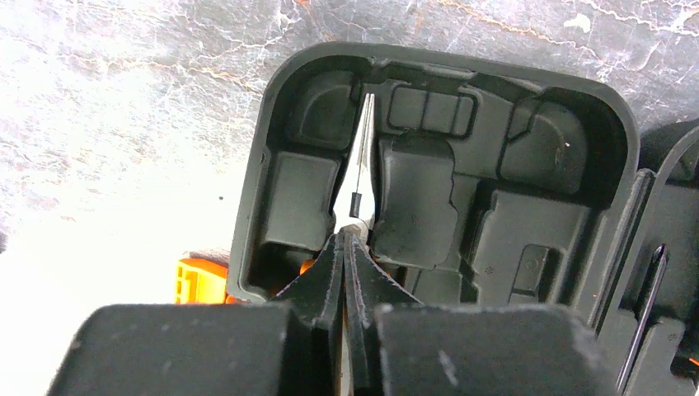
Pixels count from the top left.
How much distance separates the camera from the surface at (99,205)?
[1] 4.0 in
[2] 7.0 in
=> [2]
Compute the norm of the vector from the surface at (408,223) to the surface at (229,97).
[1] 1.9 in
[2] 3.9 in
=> [2]
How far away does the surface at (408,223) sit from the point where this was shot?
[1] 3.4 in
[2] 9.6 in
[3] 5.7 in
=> [3]
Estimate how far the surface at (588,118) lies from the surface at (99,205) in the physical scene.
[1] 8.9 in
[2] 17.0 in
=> [1]
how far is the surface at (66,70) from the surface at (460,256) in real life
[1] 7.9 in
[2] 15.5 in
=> [1]
